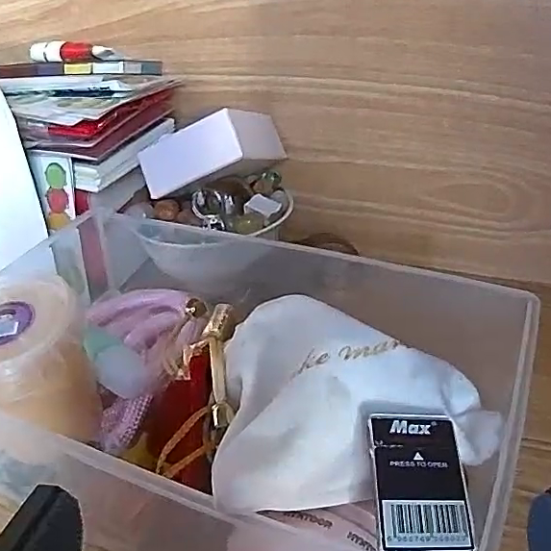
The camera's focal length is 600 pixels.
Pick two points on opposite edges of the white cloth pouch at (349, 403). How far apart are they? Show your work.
Physical size ~ 8.7 cm
Edges: (235, 403), (480, 403)
Apparent size = 480 - 235 = 245 px
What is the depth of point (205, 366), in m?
0.239
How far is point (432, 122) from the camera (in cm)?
36.4
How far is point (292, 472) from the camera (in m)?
0.167
